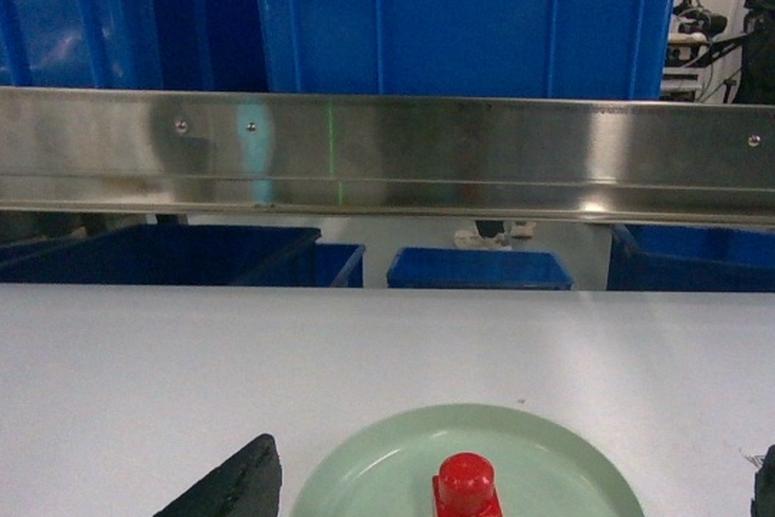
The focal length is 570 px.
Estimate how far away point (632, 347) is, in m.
0.478
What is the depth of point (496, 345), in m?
0.473
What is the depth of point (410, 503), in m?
0.323
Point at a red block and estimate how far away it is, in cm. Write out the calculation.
Position in the image: (466, 504)
Edge pixels: (434, 513), (500, 509)
Size in pixels = √((500 − 434)² + (513 − 509)²) = 66 px
True size ≈ 3.1 cm
Depth = focal length × true size / size in pixels = 570 × 3.1 / 66 = 26.8 cm
